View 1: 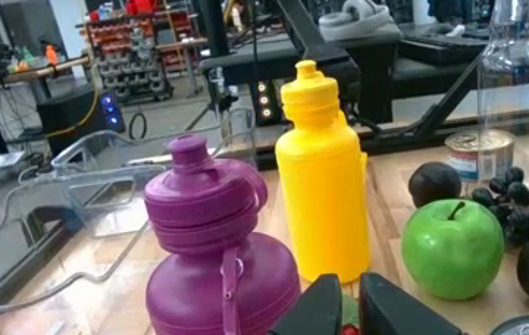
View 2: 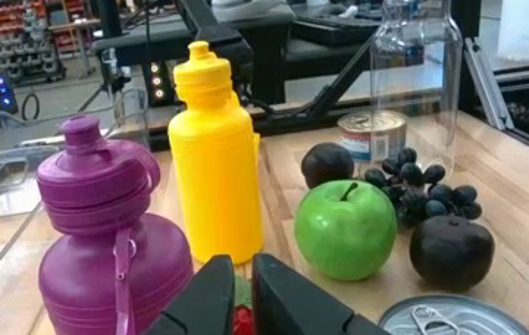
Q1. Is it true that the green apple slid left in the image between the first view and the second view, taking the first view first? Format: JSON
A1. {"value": "yes"}

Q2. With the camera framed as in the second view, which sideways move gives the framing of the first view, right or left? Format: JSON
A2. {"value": "left"}

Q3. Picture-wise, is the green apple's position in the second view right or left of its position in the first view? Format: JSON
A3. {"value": "left"}

